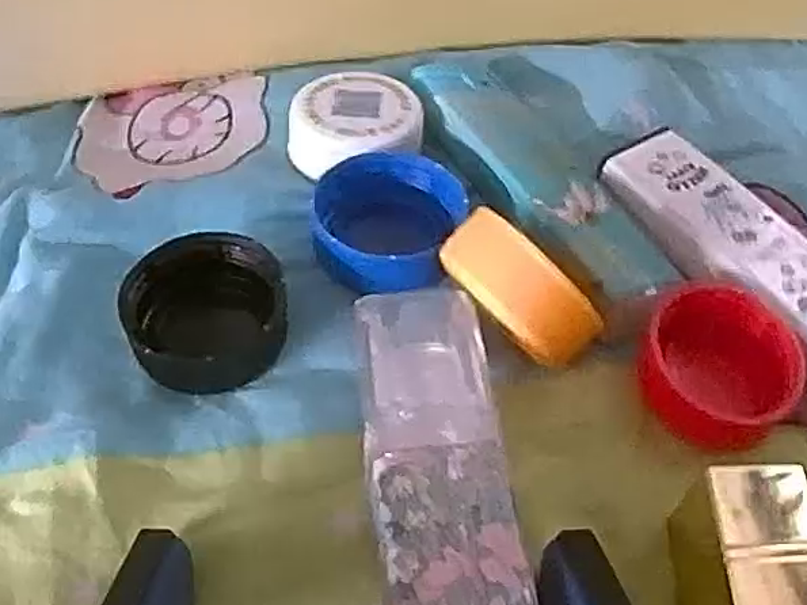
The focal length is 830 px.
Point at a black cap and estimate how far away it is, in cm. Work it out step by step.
Location: (202, 309)
Edge pixels: (120, 318), (285, 308)
Size in pixels = √((285 − 120)² + (318 − 308)²) = 165 px
Actual size ≈ 3.0 cm
Distance = focal length × actual size / size in pixels = 830 × 3.0 / 165 = 15.1 cm
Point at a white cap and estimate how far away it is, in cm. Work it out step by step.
Location: (338, 113)
Edge pixels: (288, 136), (418, 99)
Size in pixels = √((418 − 288)² + (136 − 99)²) = 135 px
Actual size ≈ 3.0 cm
Distance = focal length × actual size / size in pixels = 830 × 3.0 / 135 = 18.4 cm
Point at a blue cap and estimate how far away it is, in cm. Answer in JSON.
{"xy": [383, 212], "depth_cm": 16.8}
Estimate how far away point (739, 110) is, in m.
0.204
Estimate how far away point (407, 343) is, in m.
0.130
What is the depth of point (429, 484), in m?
0.115
